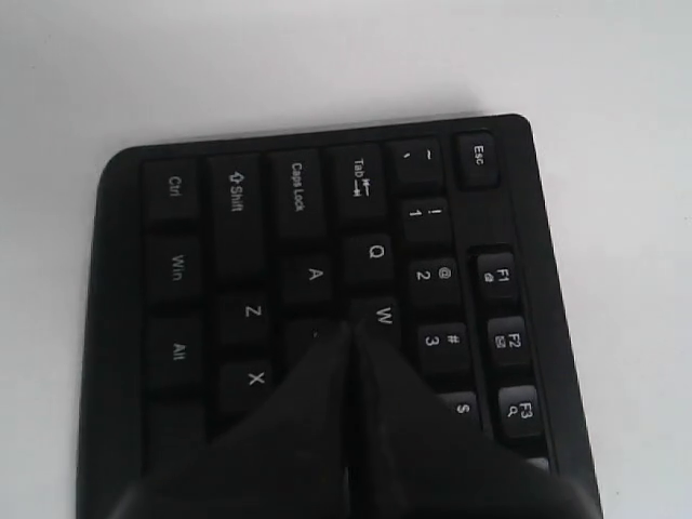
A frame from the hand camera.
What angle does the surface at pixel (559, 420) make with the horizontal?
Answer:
4°
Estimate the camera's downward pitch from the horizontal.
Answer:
79°
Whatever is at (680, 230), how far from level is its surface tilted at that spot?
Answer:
0°
